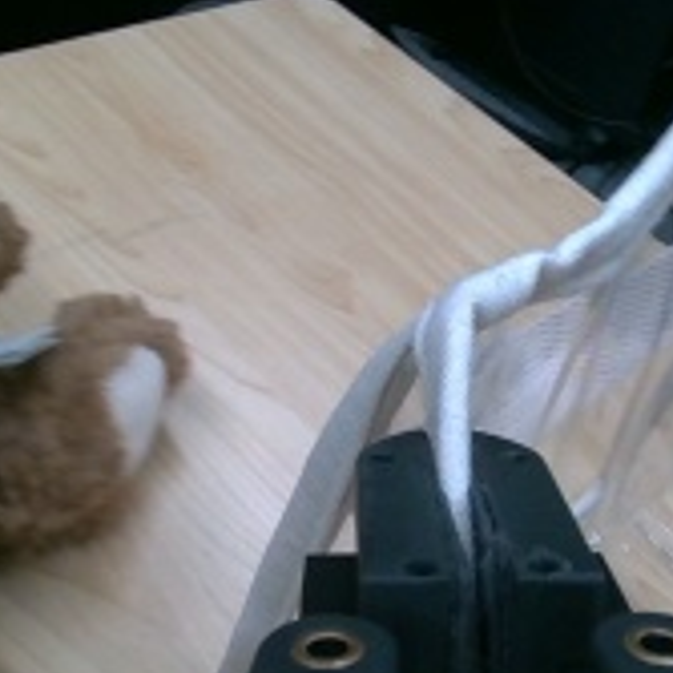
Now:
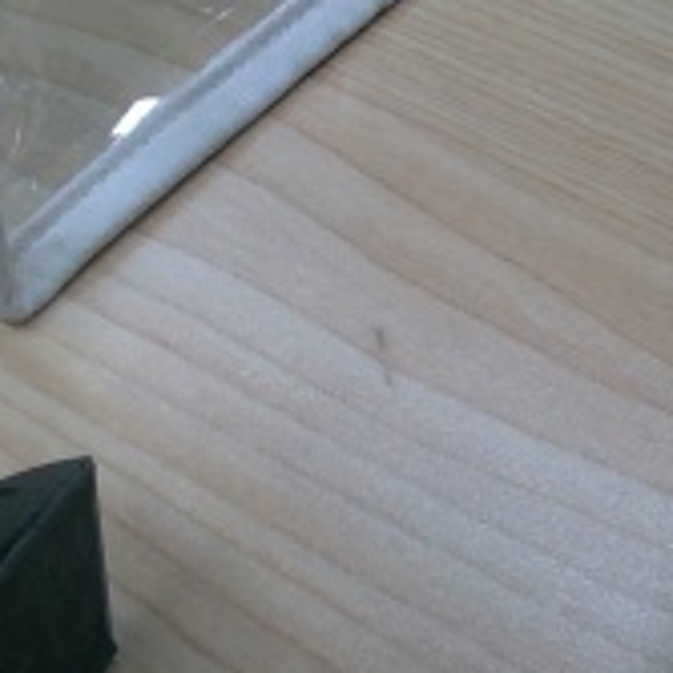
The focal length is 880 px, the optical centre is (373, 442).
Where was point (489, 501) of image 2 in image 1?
out of view
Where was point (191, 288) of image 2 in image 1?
out of view
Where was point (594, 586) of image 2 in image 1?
out of view
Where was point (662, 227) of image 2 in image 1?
out of view
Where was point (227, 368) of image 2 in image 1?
out of view
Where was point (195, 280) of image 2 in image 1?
out of view
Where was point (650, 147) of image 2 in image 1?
out of view
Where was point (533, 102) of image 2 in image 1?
out of view
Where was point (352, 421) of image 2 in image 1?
out of view
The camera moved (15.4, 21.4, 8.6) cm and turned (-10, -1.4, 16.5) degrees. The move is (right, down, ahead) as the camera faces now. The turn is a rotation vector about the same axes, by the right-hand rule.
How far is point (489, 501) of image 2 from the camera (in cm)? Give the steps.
In image 1: out of view, so can't triangulate
Depth by eye ≈ 11.5 cm
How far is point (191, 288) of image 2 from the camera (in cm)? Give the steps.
In image 1: out of view, so can't triangulate
Depth by eye ≈ 13.0 cm
